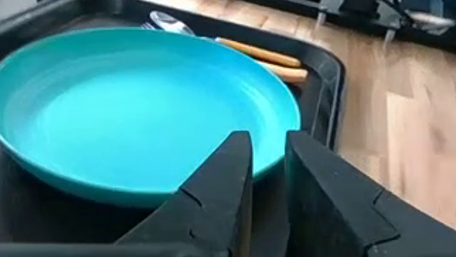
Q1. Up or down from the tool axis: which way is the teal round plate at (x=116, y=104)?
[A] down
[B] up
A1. A

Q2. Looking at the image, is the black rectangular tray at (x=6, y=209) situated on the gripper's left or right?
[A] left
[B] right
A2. A

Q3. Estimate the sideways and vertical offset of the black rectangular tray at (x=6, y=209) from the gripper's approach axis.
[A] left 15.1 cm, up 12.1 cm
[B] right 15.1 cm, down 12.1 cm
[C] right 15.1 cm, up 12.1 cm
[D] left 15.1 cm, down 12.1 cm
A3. D

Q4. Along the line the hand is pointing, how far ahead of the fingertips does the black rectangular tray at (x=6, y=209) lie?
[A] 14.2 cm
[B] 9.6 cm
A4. A

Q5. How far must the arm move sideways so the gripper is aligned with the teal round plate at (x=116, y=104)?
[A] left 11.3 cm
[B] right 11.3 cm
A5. A

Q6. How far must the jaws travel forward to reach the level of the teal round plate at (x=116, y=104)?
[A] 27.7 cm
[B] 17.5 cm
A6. A

